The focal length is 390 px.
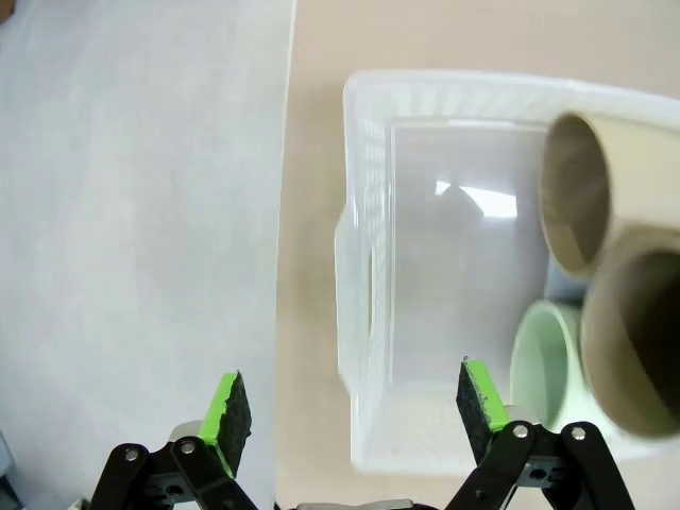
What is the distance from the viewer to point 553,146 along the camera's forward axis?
0.610 ft

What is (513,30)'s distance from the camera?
0.190 m

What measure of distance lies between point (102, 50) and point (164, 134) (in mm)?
505

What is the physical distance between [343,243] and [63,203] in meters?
1.686

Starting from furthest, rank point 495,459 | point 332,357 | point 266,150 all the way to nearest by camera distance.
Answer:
point 266,150
point 332,357
point 495,459

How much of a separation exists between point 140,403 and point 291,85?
1726mm

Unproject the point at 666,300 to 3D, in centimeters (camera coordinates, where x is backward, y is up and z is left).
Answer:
(-14.9, -2.1, -17.2)

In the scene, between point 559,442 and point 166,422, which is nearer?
point 559,442

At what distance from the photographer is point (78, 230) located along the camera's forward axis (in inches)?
53.29

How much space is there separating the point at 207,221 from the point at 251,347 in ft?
1.515

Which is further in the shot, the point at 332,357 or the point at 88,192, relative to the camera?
the point at 88,192

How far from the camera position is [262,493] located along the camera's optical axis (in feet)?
4.892

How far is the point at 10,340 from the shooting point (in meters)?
1.693

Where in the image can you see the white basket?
[360, 267]

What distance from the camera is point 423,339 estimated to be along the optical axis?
0.836 ft

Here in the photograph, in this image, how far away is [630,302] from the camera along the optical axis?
147 millimetres

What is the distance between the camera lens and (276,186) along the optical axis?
1146 millimetres

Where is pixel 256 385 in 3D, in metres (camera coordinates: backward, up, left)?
(-1.341, -0.456, 0.303)
